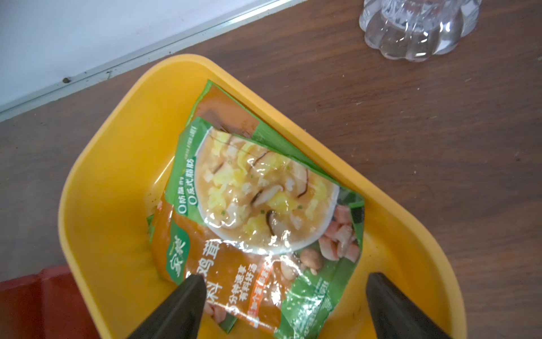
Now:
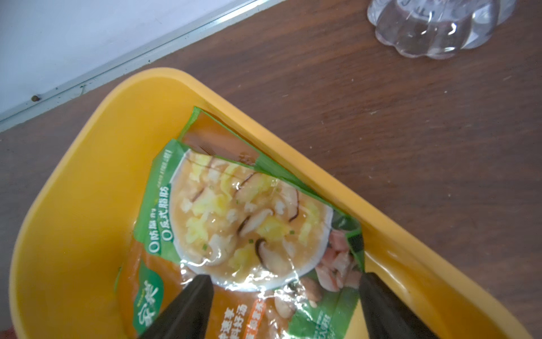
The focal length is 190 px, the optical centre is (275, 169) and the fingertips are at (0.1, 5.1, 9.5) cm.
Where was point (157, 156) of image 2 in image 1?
[184, 131]
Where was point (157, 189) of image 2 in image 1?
[184, 161]
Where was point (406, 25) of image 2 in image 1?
[389, 32]
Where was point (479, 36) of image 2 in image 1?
[448, 44]
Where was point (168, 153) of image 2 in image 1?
[193, 129]
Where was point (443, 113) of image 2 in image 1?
[415, 106]
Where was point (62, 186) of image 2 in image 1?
[95, 155]
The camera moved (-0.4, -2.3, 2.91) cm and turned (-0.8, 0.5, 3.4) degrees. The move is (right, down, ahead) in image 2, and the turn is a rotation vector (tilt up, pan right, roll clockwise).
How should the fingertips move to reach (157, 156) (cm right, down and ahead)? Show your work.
Same point in image 1: (184, 131)
Lens distortion: small, but non-square pixels can throw off triangulation
Depth by eye ≈ 11.9 cm
Right of the camera = (x − centre x) × depth / focal length = (157 − 275) × 11.9 / 190 = -7.4 cm
Down from the camera = (y − centre y) × depth / focal length = (156 − 169) × 11.9 / 190 = -0.8 cm
From the fingertips = (right, down, depth) − fingertips = (-7.4, -0.8, 11.9) − (0.1, 5.1, 9.5) = (-7.5, -5.9, 2.4) cm
Between the fingers? no
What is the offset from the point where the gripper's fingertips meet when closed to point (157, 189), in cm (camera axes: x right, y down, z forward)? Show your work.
Same point in image 1: (184, 161)
Lens distortion: small, but non-square pixels can throw off triangulation
Depth by eye ≈ 11.1 cm
Right of the camera = (x − centre x) × depth / focal length = (157 − 275) × 11.1 / 190 = -6.9 cm
Down from the camera = (y − centre y) × depth / focal length = (189 − 169) × 11.1 / 190 = 1.2 cm
From the fingertips = (right, down, depth) − fingertips = (-6.9, 1.2, 11.1) − (0.1, 5.1, 9.5) = (-7.0, -3.9, 1.6) cm
Between the fingers? no
